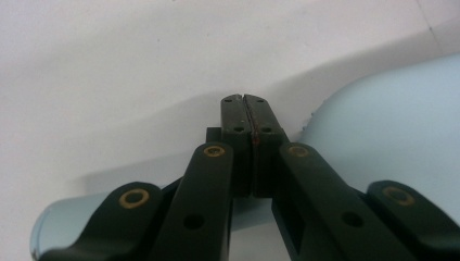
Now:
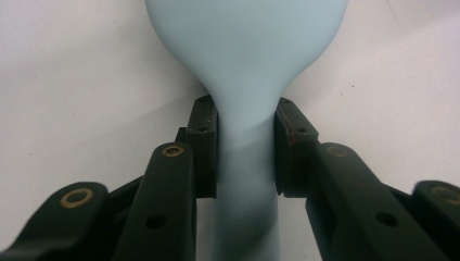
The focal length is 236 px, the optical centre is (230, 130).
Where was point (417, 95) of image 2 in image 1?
out of view
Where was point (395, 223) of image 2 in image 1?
on the gripper
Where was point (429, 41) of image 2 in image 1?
out of view
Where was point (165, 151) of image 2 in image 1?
on the gripper
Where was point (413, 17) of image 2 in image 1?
out of view
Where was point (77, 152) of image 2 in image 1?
out of view
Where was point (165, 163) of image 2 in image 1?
on the gripper
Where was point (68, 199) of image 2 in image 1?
on the gripper
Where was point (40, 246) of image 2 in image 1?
on the gripper
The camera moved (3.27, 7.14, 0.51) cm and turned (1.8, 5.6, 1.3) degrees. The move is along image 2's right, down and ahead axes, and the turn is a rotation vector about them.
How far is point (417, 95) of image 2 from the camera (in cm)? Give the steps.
Match in image 1: out of view, so can't triangulate
Depth by eye ≈ 11.9 cm
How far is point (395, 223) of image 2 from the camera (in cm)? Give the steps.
Match in image 1: it moves with the camera, so can't triangulate
Depth by eye ≈ 4.8 cm
